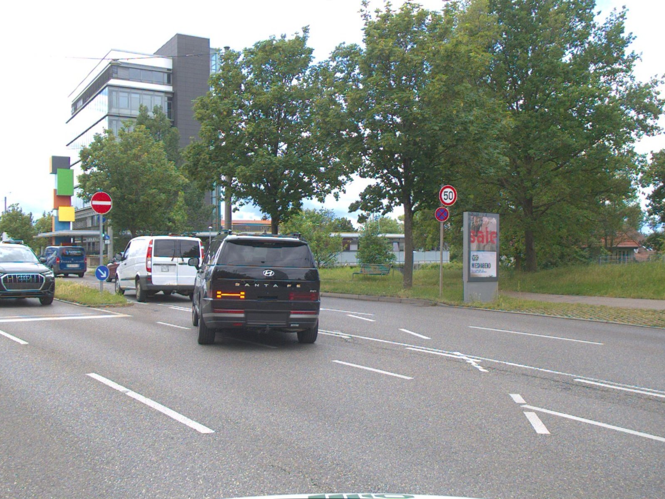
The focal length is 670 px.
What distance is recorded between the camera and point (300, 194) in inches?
1061

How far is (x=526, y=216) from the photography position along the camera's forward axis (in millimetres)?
29348

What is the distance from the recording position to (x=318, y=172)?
1080 inches

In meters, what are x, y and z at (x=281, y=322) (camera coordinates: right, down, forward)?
(-0.73, 0.99, 9.58)

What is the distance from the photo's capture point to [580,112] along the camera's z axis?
26350 millimetres

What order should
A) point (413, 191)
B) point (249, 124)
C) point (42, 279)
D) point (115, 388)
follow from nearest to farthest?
point (115, 388), point (42, 279), point (413, 191), point (249, 124)

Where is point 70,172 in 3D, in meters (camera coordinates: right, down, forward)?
(-30.54, -8.57, 77.98)

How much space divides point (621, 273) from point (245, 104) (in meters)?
15.4

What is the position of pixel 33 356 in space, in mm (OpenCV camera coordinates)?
(-4141, 1411, 9260)

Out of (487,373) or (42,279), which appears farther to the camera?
(42,279)

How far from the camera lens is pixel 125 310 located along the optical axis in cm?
1707

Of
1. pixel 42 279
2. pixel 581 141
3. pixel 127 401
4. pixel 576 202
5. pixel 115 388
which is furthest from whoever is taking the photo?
pixel 576 202

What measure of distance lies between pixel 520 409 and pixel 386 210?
61.0 ft

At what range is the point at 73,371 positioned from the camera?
808 centimetres

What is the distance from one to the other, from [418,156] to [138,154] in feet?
78.2

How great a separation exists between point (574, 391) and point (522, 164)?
2067cm

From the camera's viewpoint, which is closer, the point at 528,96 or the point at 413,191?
the point at 413,191

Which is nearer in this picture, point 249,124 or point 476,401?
point 476,401

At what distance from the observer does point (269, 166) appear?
82.1 ft

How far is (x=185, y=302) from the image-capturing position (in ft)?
67.5

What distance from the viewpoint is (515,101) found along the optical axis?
1027 inches

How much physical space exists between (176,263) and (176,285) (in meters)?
0.60

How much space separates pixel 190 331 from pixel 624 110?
2131 centimetres
